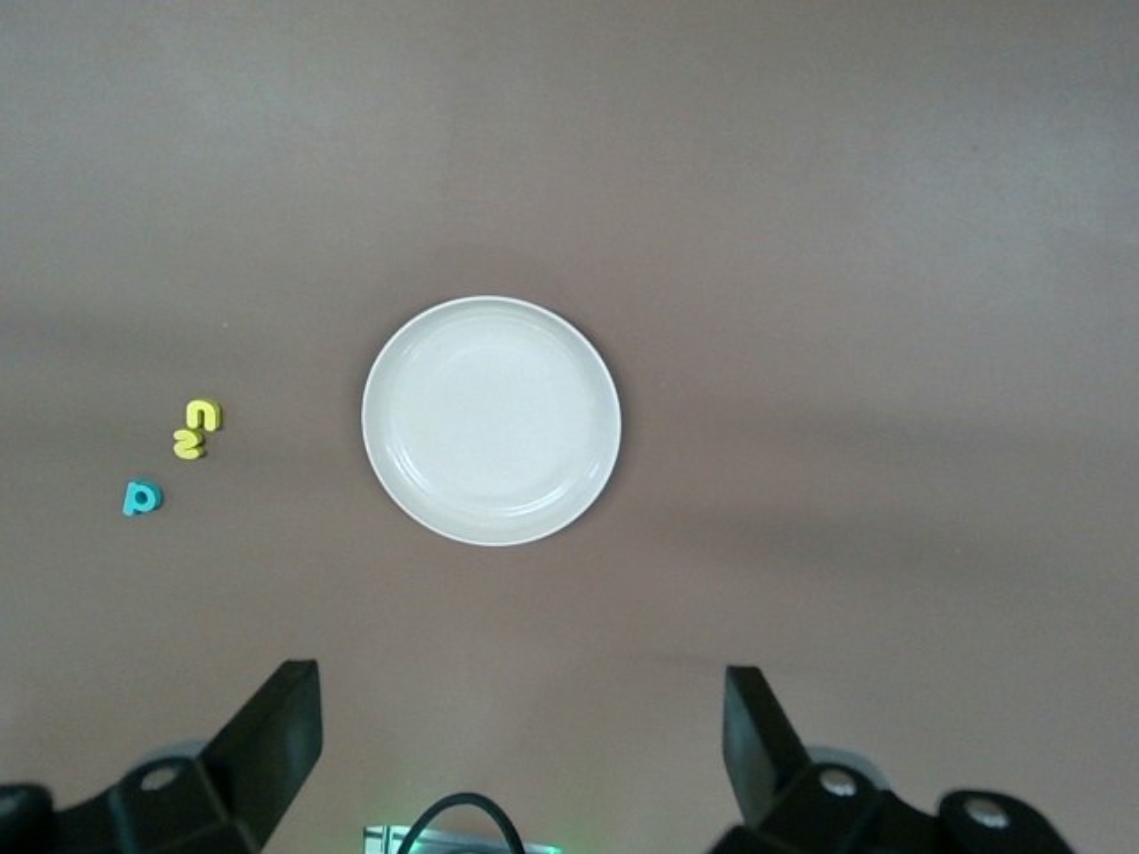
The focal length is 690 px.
Measured from the camera, the beige plate is 54.9 cm away.
The width of the beige plate is 20.0 cm.
